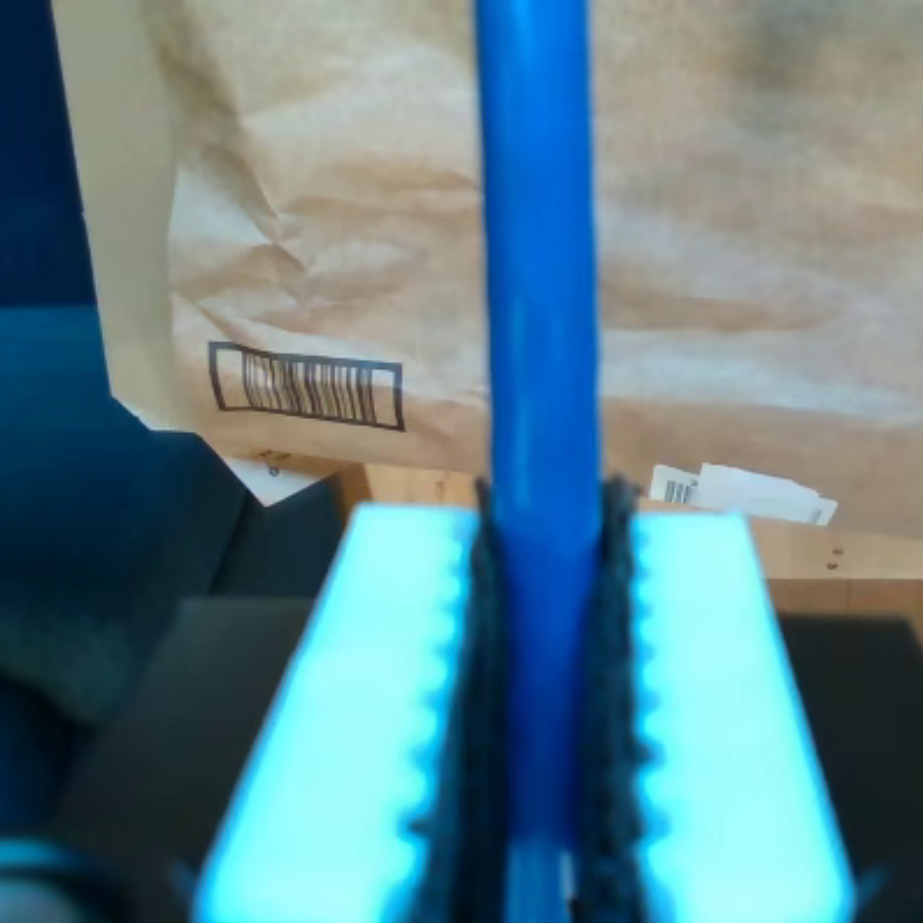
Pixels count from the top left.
The overall length of the printed barcode @ (335, 389) works out to 0.073 m.
As far as I can tell, the printed barcode @ (335, 389) is 0.560 m from the camera.
